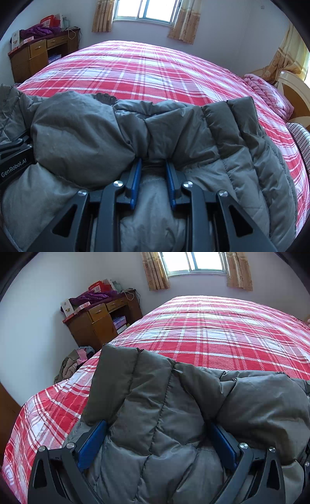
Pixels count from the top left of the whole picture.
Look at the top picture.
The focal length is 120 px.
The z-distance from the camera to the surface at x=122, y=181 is 8.2 cm.
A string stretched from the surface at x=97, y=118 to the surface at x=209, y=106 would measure 13.0 cm.
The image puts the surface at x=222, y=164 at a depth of 11.6 cm.
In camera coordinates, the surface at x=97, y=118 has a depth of 9.6 cm.
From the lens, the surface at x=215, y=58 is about 155.6 cm away.
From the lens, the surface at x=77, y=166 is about 8.0 cm away.
